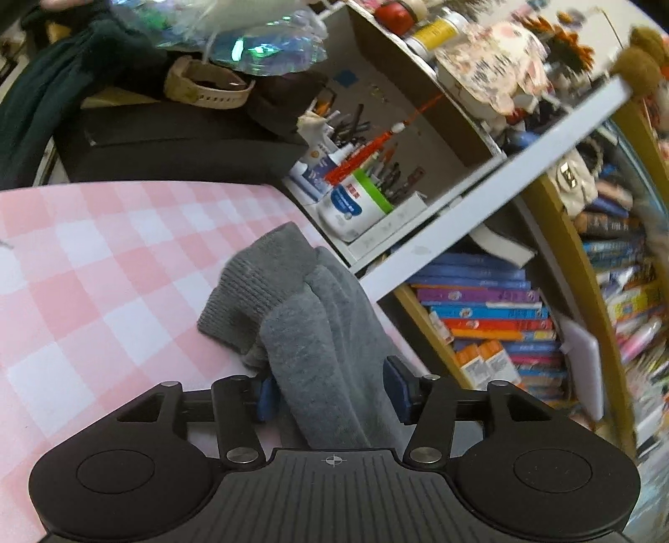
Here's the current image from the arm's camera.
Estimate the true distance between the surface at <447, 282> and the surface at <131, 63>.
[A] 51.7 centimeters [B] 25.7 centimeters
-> [A] 51.7 centimeters
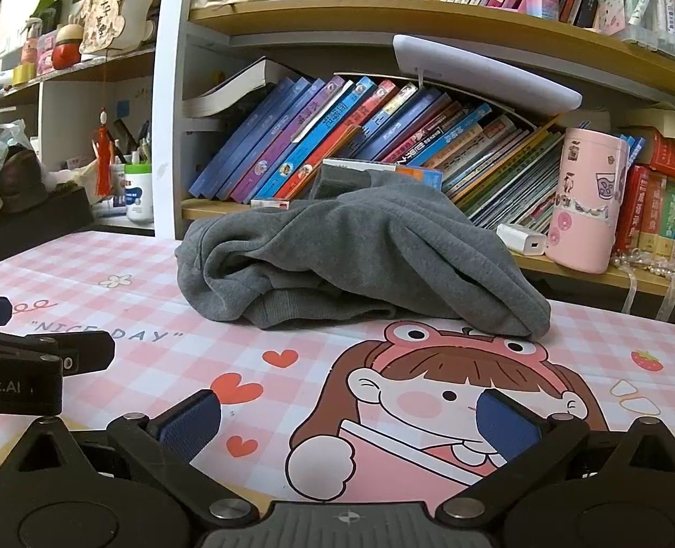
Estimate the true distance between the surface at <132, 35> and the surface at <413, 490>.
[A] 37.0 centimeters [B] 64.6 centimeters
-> [B] 64.6 centimeters
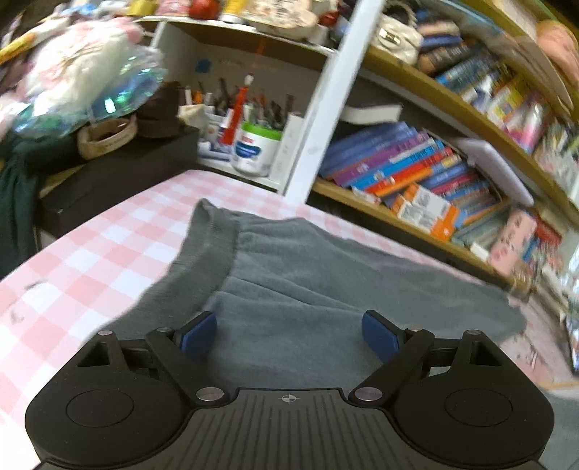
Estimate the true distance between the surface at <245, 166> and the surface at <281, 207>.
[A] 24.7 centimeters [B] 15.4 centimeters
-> [B] 15.4 centimeters
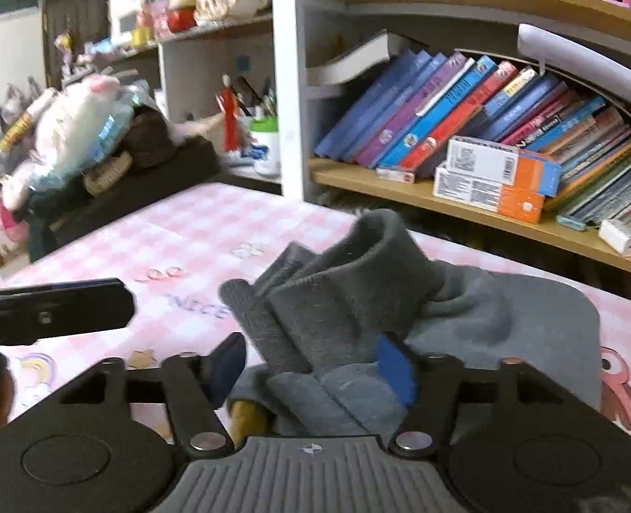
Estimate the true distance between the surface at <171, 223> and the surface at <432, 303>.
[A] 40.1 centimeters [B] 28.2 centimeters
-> [A] 40.1 centimeters
